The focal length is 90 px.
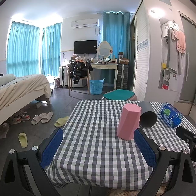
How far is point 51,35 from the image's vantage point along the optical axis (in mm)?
2608

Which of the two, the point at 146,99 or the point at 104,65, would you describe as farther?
the point at 104,65

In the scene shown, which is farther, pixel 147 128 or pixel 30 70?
pixel 30 70

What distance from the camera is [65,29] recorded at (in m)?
2.406

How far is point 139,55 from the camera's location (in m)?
1.599

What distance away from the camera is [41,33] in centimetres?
248.9

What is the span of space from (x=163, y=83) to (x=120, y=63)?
134.8cm

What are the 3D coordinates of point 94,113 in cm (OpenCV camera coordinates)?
(-1.4, 6.5, 39.0)

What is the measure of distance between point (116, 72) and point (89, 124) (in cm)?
216.0

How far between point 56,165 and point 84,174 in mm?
72

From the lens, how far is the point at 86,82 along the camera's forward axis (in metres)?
2.789

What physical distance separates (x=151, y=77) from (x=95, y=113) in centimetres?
112.6

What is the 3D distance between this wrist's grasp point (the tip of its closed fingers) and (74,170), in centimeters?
12.9

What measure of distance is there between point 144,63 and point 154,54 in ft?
1.022

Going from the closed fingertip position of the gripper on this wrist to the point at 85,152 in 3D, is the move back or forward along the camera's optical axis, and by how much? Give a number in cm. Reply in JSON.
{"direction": "forward", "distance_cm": 7.7}

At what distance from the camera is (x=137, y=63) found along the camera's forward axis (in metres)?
1.783

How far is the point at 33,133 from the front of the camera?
868 mm

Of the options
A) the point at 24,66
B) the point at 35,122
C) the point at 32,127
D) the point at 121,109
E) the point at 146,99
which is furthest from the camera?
the point at 24,66

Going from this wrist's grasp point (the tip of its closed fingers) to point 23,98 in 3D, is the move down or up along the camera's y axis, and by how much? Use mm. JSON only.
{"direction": "up", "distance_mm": 51}

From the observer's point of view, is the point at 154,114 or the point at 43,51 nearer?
the point at 154,114

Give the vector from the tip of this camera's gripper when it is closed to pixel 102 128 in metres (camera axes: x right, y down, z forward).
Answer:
(0.014, 0.059, 0.169)

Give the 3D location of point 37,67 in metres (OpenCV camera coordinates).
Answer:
(-2.299, -1.179, 2.830)

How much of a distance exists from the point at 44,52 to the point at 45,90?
97.47 inches

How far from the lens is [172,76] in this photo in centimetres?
105.3

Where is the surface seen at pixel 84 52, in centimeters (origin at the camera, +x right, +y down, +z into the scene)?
(-40.0, -138.5, 256.6)

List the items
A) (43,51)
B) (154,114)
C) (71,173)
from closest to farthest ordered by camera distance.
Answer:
(71,173) → (154,114) → (43,51)

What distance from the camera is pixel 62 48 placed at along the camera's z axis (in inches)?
106.05
